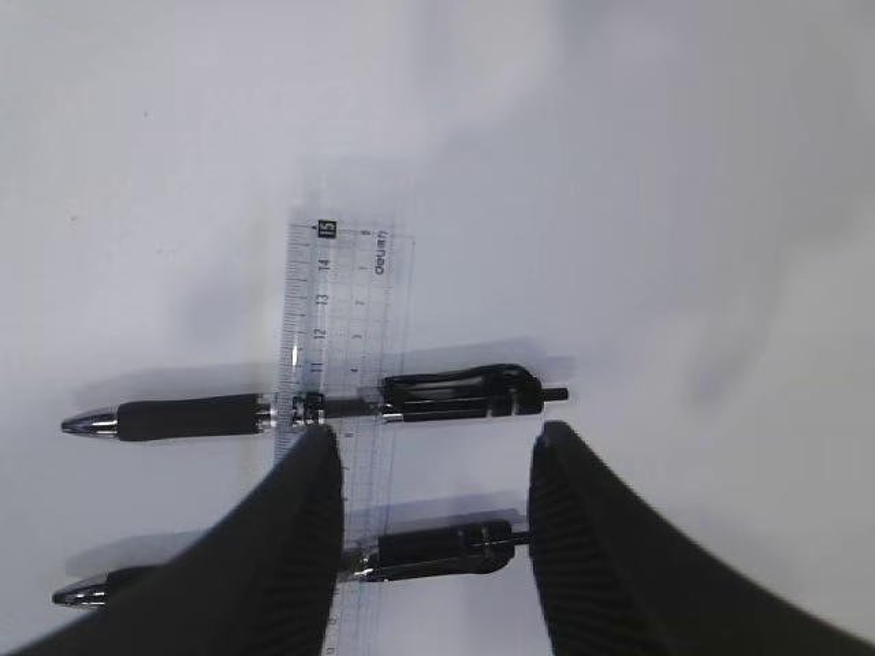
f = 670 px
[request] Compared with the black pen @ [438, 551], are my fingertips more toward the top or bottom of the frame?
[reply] top
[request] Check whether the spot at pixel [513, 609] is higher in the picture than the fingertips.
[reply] no
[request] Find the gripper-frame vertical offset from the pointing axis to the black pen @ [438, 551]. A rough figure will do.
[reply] 8 cm down
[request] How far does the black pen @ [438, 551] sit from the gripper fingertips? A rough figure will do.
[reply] 10 cm
